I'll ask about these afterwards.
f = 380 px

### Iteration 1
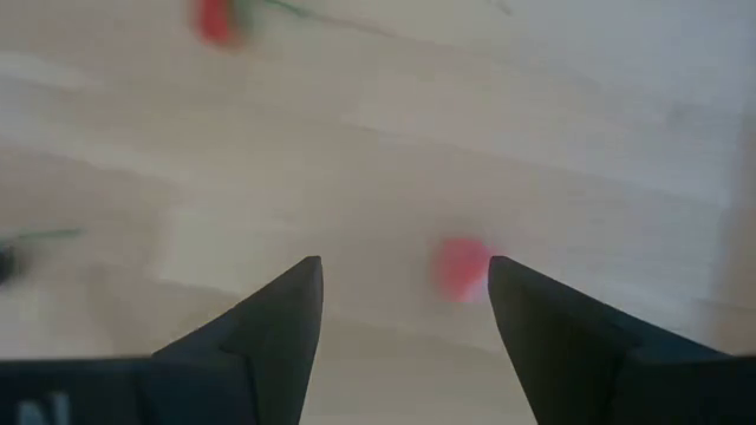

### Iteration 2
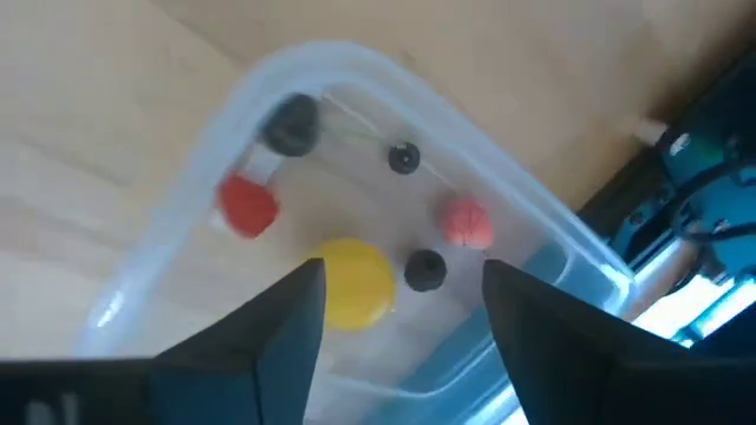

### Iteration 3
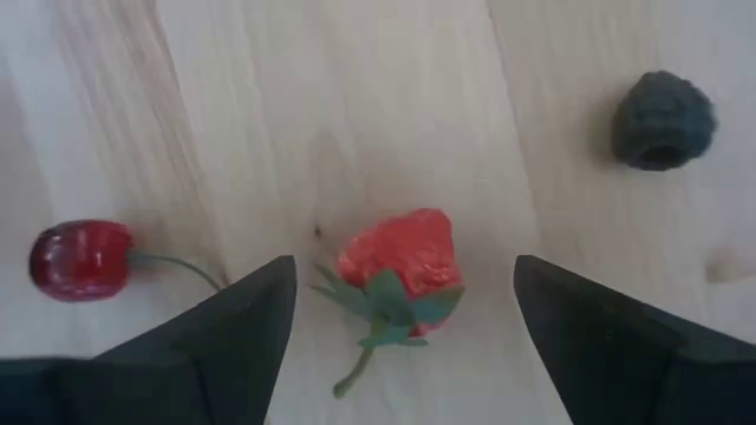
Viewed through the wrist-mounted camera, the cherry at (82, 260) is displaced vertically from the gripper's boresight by 1.0 cm up.

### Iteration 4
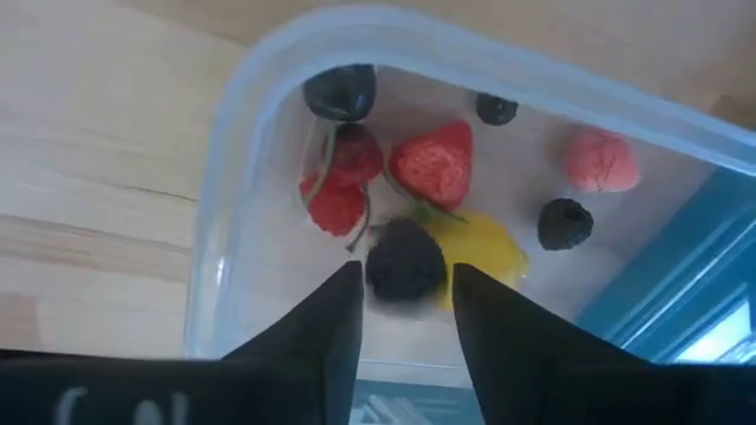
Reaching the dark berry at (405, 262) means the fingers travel 0.3 cm left, 0.7 cm up and 0.3 cm back.
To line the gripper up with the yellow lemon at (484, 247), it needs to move 3.3 cm right.
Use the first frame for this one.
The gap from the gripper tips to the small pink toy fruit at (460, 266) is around 8.7 cm.
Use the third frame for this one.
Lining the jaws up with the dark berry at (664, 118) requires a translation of 6.3 cm right and 4.4 cm up.

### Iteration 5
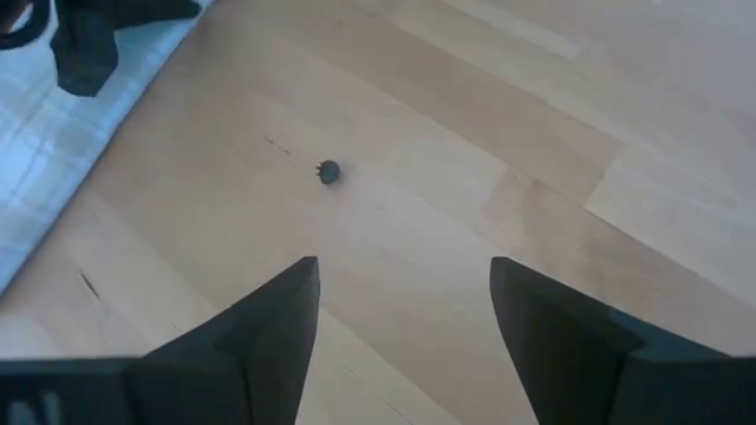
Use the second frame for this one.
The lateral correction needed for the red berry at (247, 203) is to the left.
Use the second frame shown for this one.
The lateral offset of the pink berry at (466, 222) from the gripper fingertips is 3.5 cm right.
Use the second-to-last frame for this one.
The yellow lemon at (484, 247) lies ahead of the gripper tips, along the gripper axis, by 4.7 cm.
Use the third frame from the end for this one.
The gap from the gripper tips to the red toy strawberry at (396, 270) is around 2.2 cm.
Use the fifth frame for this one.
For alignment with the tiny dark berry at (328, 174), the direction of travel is left.
